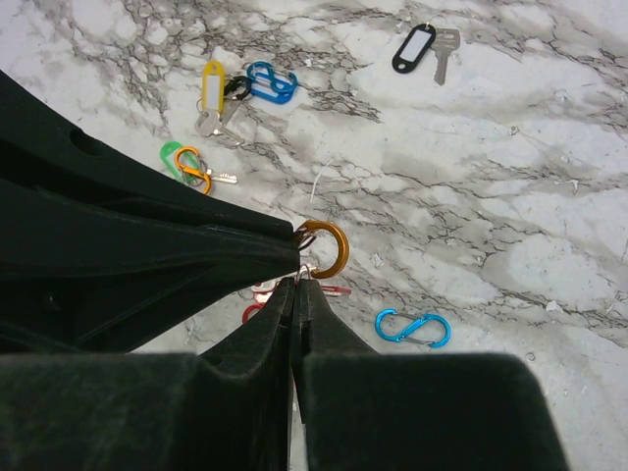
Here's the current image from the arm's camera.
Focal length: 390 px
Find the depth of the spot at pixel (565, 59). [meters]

That's 0.299 meters.

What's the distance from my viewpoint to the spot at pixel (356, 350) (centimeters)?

Roughly 7.9 centimeters from the viewpoint.

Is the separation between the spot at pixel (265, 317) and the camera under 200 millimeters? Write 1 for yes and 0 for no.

1

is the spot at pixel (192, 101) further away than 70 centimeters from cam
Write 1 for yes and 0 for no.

0

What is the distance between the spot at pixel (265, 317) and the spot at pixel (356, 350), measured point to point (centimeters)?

Approximately 3.1 centimeters.

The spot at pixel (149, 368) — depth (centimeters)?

It's about 3.3 centimeters away.

